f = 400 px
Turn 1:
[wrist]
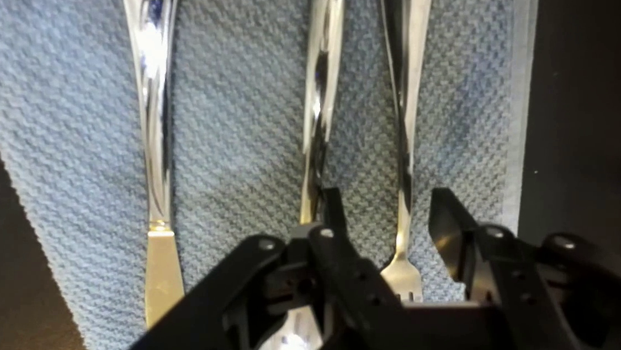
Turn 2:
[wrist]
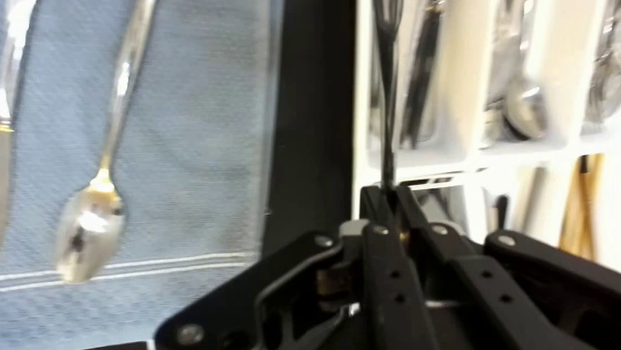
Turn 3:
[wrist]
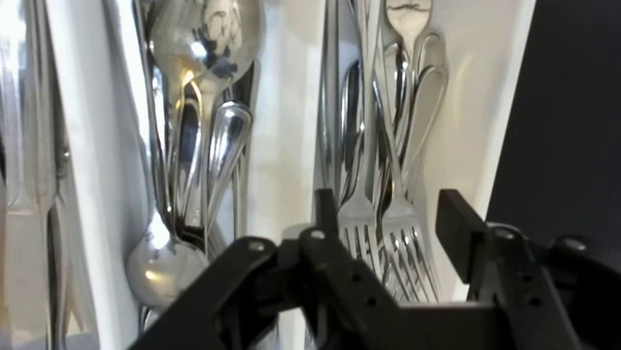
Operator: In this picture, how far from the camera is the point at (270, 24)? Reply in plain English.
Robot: From where the picture was taken, the point at (270, 24) is about 19.4cm away.
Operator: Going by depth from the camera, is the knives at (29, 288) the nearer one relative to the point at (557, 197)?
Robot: Yes
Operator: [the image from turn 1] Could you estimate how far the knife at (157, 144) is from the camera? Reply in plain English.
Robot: The estimated depth of the knife at (157, 144) from the camera is 15.8cm.
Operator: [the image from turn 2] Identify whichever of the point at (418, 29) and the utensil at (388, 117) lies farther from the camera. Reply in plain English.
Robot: Comparing the point at (418, 29) with the utensil at (388, 117), the object at greater depth is the point at (418, 29).
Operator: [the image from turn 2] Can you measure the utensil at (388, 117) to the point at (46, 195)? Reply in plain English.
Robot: Measured in 3D, the distance from the utensil at (388, 117) to the point at (46, 195) is 23.3cm.
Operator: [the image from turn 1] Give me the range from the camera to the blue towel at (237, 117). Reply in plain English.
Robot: The z-distance from the camera to the blue towel at (237, 117) is 16.0cm.
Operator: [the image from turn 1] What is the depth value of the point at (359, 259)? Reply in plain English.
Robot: From where the picture was taken, the point at (359, 259) is about 10.4cm away.
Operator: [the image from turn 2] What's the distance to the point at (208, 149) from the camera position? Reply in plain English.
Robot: The z-distance from the camera to the point at (208, 149) is 28.9cm.
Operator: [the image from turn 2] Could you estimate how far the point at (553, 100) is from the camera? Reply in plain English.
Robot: The point at (553, 100) is at a depth of 32.6cm.
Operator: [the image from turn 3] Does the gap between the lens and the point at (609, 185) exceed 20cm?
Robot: Yes
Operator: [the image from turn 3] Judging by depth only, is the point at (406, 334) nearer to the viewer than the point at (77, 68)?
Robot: Yes
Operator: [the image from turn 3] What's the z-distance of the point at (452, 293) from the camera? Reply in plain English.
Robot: From the lens, the point at (452, 293) is about 24.6cm away.
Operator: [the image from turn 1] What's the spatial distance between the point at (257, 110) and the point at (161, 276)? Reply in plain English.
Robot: The real-world distance between the point at (257, 110) and the point at (161, 276) is approximately 8.5cm.
